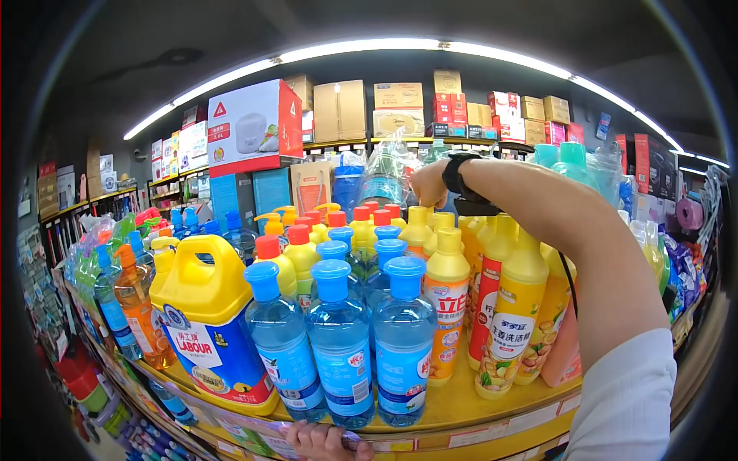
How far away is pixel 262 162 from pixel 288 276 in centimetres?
47.3

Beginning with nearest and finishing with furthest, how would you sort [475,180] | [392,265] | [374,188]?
[392,265] < [475,180] < [374,188]

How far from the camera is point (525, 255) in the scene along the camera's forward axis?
0.216 metres

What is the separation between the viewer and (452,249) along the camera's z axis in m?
0.250

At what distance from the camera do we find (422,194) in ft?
1.176

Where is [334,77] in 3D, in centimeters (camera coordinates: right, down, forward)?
(-38.7, -147.2, 177.4)

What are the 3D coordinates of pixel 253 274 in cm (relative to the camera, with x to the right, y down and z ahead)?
(-11.2, 3.3, 19.3)

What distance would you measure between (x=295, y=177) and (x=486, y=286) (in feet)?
1.948

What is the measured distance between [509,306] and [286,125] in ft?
2.394

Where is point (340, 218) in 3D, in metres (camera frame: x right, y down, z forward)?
(-0.058, -0.032, 0.375)

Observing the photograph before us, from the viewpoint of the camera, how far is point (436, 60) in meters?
1.681

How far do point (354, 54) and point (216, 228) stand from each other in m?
1.924

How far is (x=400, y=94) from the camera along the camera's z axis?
192.4cm

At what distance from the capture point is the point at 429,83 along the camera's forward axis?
1.939m

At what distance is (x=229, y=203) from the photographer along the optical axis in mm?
580

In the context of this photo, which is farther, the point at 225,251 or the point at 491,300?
the point at 491,300

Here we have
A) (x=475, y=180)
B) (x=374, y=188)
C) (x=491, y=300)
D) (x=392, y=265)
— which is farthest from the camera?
(x=374, y=188)

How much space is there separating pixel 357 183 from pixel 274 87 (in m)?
0.391

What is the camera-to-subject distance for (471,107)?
210.9cm

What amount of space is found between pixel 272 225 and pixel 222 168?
407mm

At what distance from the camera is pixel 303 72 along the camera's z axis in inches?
65.96

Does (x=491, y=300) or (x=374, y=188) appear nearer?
(x=491, y=300)

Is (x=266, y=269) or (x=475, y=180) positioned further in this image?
(x=475, y=180)
